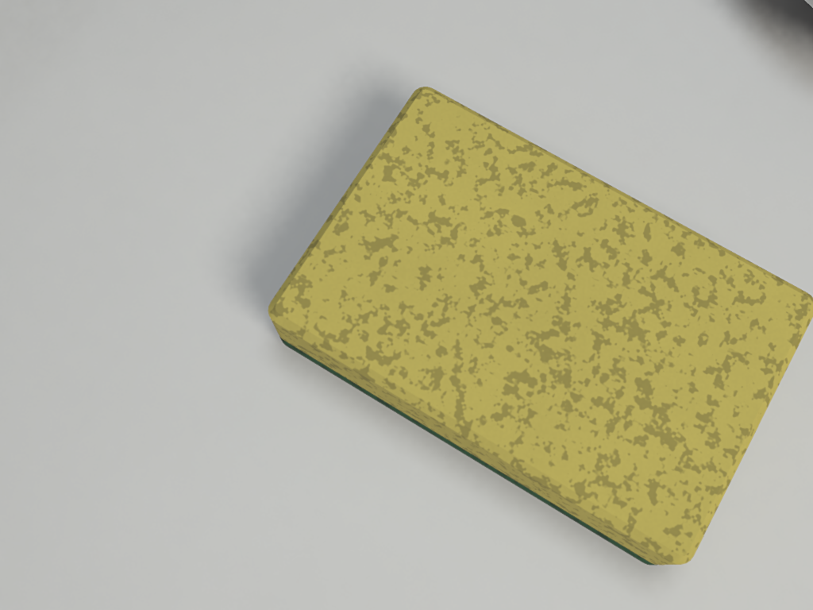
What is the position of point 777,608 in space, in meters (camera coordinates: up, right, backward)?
(-0.075, 0.092, -0.224)

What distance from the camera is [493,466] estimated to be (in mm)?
224

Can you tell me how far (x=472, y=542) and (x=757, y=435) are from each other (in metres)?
0.080

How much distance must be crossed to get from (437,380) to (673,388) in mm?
55

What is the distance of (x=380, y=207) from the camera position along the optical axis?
8.81 inches

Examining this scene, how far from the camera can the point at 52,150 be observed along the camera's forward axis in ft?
0.844

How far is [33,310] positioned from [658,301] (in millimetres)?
164

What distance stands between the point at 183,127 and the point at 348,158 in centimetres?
4.9

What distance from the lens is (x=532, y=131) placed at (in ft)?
0.854

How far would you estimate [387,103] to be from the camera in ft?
0.861

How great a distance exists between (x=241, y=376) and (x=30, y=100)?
0.342 feet

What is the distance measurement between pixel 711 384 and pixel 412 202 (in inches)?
3.30

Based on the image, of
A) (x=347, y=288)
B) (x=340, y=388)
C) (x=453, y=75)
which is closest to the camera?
(x=347, y=288)

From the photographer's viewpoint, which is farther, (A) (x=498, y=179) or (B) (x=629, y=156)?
(B) (x=629, y=156)

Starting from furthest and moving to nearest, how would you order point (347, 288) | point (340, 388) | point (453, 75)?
point (453, 75) → point (340, 388) → point (347, 288)

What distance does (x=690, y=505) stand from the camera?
204 millimetres

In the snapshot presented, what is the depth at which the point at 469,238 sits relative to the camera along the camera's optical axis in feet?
0.728

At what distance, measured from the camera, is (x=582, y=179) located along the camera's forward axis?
0.227 meters

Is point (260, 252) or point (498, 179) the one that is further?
point (260, 252)

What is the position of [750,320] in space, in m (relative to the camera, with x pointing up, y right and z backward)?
(-0.004, 0.083, -0.217)

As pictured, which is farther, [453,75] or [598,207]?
[453,75]

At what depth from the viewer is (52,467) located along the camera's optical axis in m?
0.232

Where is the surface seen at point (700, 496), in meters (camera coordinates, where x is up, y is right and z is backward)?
(-0.043, 0.067, -0.205)
